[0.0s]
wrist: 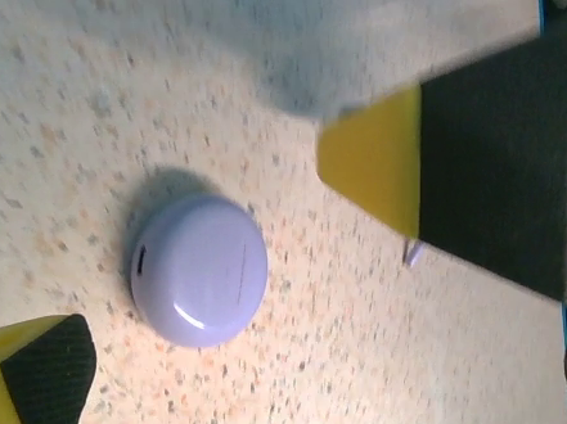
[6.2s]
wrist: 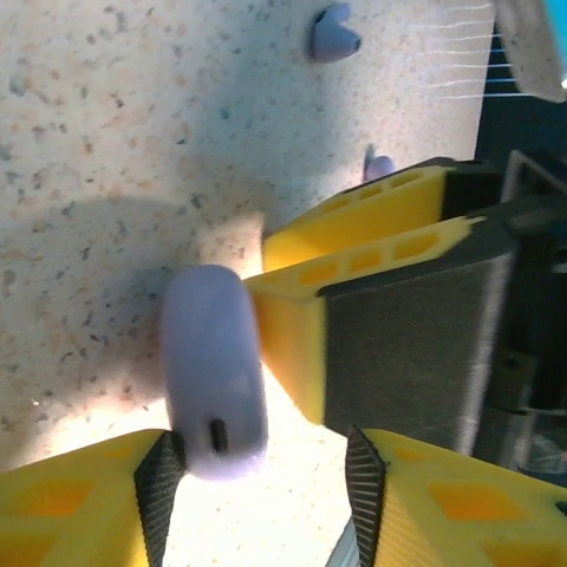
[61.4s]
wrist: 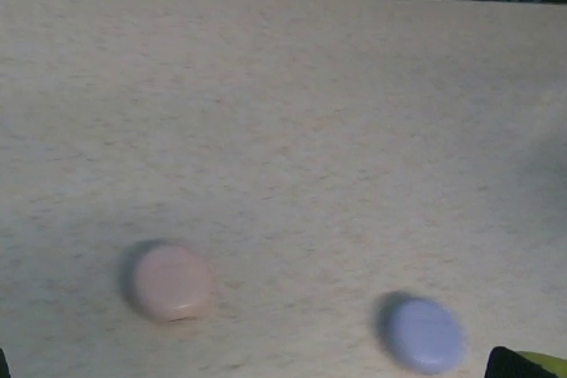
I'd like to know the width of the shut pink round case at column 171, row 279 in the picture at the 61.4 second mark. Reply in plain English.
I'd estimate 4.7 centimetres.
